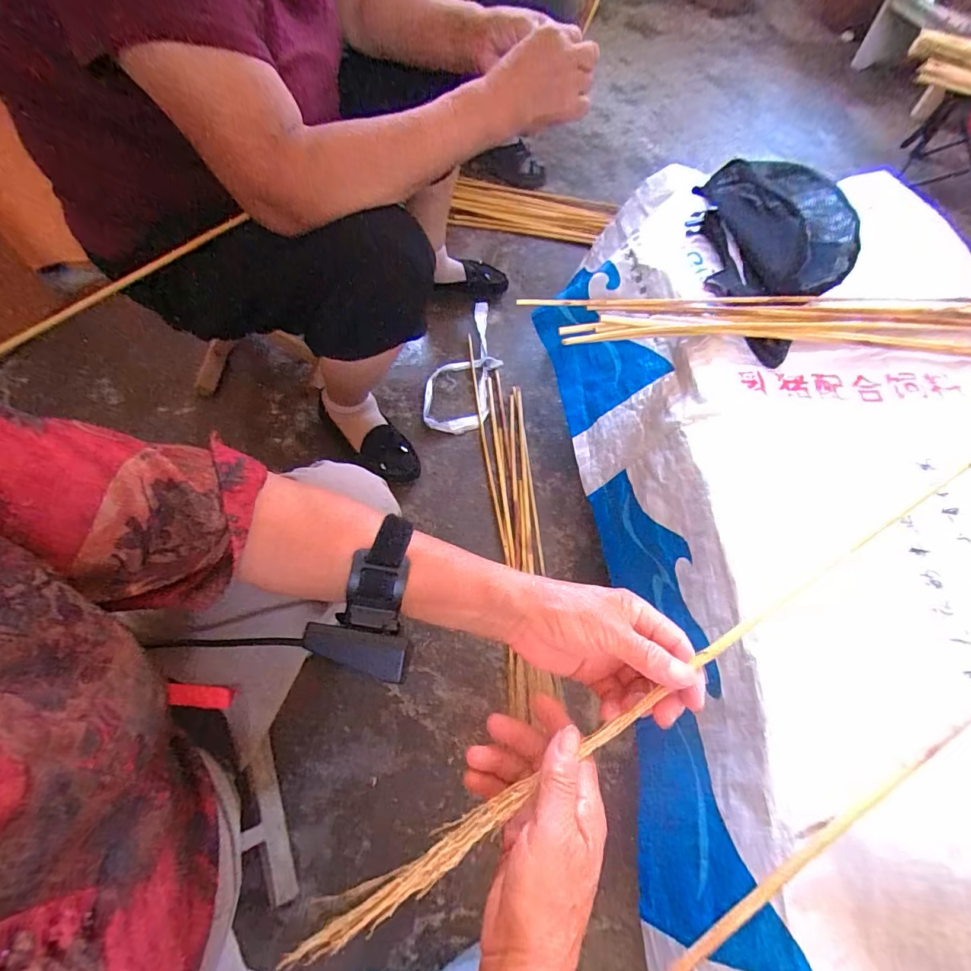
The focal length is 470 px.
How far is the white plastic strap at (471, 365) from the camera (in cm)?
100.1
